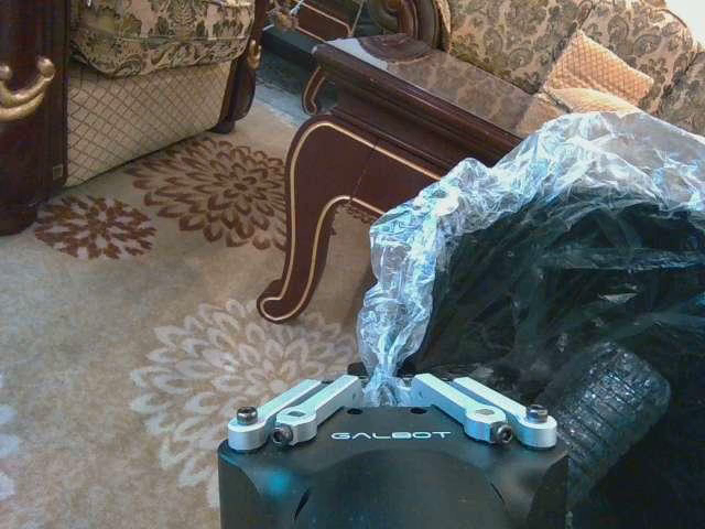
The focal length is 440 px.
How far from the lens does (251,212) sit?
113.7 cm

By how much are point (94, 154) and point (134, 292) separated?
32.0cm

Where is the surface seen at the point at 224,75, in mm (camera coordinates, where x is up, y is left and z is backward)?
(555, 369, -1230)

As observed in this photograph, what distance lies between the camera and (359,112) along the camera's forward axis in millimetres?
622

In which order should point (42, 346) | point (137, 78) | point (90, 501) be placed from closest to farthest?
1. point (90, 501)
2. point (42, 346)
3. point (137, 78)

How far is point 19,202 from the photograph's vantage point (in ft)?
2.432

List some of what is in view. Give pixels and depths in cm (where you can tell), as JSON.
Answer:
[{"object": "bin", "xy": [563, 320]}, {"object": "table", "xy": [331, 187], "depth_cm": 69.3}]

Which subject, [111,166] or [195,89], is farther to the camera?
[195,89]

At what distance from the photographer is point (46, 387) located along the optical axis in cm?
59.1

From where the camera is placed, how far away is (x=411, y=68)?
0.674m

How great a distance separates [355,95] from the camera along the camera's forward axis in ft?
1.975

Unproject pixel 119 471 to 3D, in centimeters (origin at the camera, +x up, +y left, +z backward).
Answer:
(-25.5, 29.7, -54.6)

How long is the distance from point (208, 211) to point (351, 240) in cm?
39.1

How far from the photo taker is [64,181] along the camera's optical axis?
832 mm

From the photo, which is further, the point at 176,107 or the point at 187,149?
the point at 187,149

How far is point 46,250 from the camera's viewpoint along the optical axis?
775 millimetres

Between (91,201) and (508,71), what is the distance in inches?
75.19

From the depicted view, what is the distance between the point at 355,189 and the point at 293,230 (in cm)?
13.9
